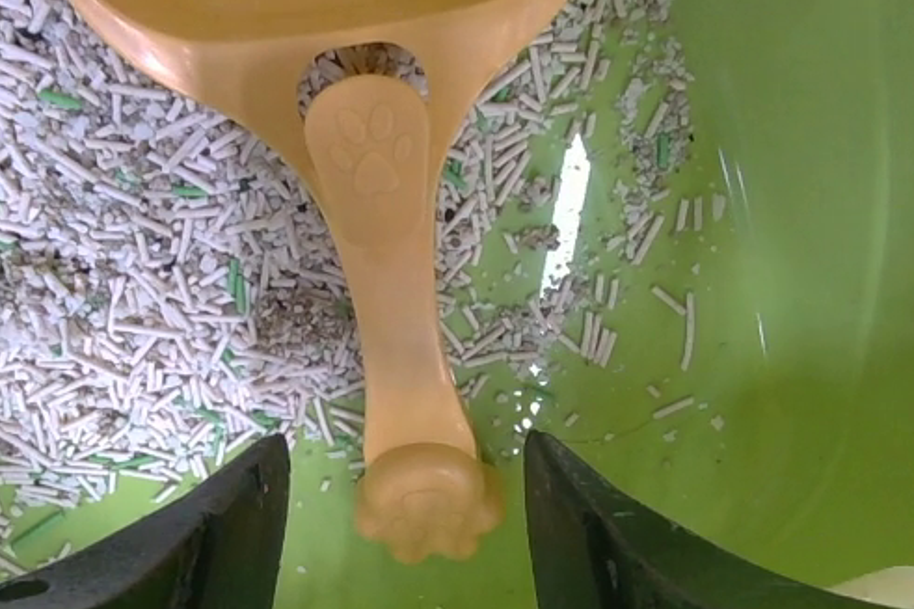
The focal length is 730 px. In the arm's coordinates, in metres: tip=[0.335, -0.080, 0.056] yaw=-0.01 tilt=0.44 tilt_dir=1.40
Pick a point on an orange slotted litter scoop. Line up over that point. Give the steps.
Orange slotted litter scoop: at (229, 41)
Spot straight below the gripper: (394, 395)
Error right in the picture: about -0.028 m
Error up in the picture: about 0.078 m
Picture right, in the arm's axes = (cos(yaw), sin(yaw)) = (cos(-0.01), sin(-0.01)) = (1.000, -0.010)
Picture up, in the arm's axes = (-sin(yaw), cos(yaw)) = (0.010, 1.000)
Move = error right * picture right + error up * picture up = -0.028 * (1.000, -0.010) + 0.078 * (0.010, 1.000) = (-0.027, 0.078) m
New position = tip + move = (0.335, -0.080) + (-0.027, 0.078) = (0.308, -0.002) m
Distance to move = sqrt((-0.027)^2 + 0.078^2) = 0.083 m
Lined up before moving (within 0.02 m)? 0.083 >= 0.02, so no
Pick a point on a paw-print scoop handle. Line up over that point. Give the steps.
Paw-print scoop handle: at (432, 501)
Spot straight below the gripper: (394, 395)
Error right in the picture: about 0.008 m
Error up in the picture: about -0.030 m
Picture right, in the arm's axes = (cos(yaw), sin(yaw)) = (cos(-0.01), sin(-0.01)) = (1.000, -0.010)
Picture up, in the arm's axes = (-sin(yaw), cos(yaw)) = (0.010, 1.000)
Move = error right * picture right + error up * picture up = 0.008 * (1.000, -0.010) + (-0.030) * (0.010, 1.000) = (0.008, -0.030) m
New position = tip + move = (0.335, -0.080) + (0.008, -0.030) = (0.343, -0.110) m
Distance to move = sqrt(0.008^2 + (-0.030)^2) = 0.031 m
Lined up before moving (within 0.02 m)? 0.031 >= 0.02, so no
